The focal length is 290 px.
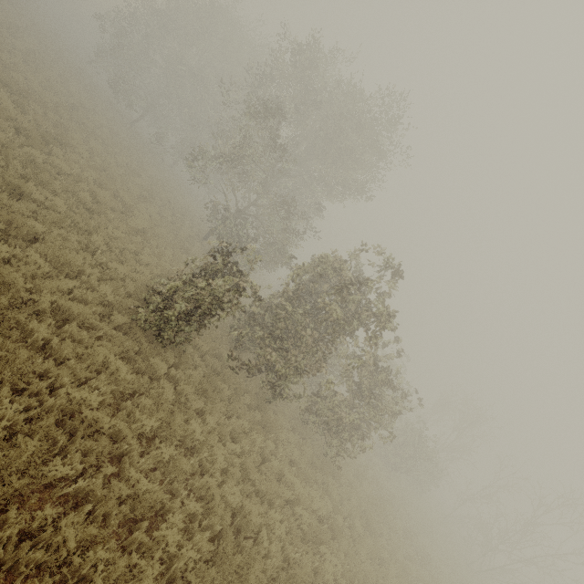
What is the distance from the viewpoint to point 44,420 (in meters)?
4.66

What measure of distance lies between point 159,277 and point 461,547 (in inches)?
1370

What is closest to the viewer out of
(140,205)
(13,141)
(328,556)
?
(328,556)

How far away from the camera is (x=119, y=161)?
62.7 ft

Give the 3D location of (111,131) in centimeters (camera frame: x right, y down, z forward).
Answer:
(-1384, -1230, 2242)

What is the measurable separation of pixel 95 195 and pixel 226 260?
7.89 metres

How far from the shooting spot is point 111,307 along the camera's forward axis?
8523mm

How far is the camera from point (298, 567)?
7543 mm

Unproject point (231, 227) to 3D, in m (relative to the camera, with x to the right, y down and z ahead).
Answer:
(-4.41, -4.67, 21.22)

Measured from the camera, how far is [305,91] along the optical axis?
63.6 feet

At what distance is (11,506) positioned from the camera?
12.1ft

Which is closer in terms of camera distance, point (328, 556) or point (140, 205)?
point (328, 556)

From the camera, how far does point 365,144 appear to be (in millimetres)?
19406

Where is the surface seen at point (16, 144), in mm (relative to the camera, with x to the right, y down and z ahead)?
(-9363, -5015, 9938)

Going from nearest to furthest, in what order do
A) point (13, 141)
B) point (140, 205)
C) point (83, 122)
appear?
point (13, 141) < point (140, 205) < point (83, 122)

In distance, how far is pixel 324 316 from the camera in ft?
32.5

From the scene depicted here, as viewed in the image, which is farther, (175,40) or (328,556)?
(175,40)

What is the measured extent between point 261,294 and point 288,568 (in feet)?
77.4

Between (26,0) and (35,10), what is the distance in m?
2.64

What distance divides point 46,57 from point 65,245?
2544 centimetres
